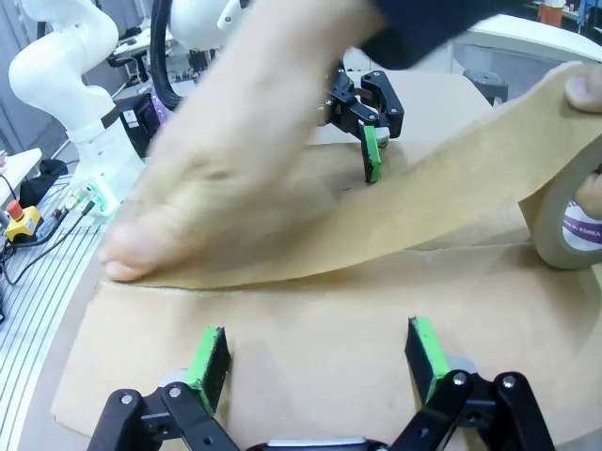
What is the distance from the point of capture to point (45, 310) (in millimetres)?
483

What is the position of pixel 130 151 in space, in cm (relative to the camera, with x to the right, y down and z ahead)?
(-34.6, -16.5, 61.3)

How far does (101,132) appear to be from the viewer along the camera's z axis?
526mm

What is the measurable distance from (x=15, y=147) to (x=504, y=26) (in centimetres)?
340.9

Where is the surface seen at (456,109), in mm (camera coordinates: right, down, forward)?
(271, -217, 525)

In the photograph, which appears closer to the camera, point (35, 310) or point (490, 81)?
point (35, 310)

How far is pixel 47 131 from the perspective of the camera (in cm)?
241.9

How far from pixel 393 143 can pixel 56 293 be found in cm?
63.0

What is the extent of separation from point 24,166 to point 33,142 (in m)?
2.332

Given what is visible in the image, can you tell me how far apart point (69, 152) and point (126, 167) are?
8.918ft

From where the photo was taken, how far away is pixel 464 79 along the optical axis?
62.5 cm

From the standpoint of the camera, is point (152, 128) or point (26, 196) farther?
point (152, 128)

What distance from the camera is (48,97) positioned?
0.412 meters

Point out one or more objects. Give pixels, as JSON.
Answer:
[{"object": "tape roll", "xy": [574, 225]}]

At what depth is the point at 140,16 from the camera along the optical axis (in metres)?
3.766

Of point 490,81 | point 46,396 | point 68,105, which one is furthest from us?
point 490,81

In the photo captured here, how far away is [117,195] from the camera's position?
612 millimetres

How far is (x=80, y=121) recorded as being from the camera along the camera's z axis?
48.8cm
